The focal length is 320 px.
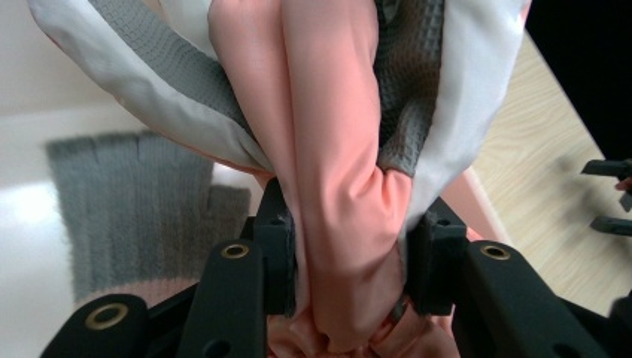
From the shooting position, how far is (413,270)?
0.082 meters

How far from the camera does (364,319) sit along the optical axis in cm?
8.0

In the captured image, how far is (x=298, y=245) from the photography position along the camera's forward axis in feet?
0.261

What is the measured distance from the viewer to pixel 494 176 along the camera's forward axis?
1.285 feet

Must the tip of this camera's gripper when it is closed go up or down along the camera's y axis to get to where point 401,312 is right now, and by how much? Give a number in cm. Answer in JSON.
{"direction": "down", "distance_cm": 2.9}

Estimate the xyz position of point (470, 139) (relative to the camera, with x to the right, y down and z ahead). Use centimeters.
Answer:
(3.6, -0.9, 7.4)

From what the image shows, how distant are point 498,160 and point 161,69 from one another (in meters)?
0.426

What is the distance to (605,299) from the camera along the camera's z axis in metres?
0.409

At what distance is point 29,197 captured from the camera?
18.8 cm

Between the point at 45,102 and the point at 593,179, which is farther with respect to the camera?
the point at 593,179

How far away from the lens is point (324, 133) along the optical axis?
2.81 inches

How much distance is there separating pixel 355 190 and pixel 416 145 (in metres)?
0.019

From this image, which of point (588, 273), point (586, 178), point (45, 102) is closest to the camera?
point (45, 102)

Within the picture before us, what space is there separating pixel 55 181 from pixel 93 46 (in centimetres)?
16.9

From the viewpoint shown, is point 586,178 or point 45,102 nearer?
point 45,102

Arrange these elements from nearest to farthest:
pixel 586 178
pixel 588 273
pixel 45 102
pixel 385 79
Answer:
pixel 385 79 < pixel 45 102 < pixel 588 273 < pixel 586 178

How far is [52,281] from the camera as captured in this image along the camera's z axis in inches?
7.08

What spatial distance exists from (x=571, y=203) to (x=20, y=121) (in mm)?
602

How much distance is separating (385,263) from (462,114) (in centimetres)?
3.9

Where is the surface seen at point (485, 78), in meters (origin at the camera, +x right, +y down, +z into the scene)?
(0.036, -0.021, 0.068)

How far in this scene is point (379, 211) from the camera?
2.88 inches

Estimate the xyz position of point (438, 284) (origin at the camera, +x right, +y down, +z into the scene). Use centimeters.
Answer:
(3.0, 2.6, 7.7)

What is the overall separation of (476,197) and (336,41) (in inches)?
13.70

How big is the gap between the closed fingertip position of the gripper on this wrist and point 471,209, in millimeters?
293

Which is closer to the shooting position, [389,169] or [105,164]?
[389,169]

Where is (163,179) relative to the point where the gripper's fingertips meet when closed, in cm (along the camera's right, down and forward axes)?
(-11.5, -0.6, 10.9)

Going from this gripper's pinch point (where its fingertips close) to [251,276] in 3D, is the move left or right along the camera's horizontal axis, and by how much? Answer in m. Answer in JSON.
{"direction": "left", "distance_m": 0.023}
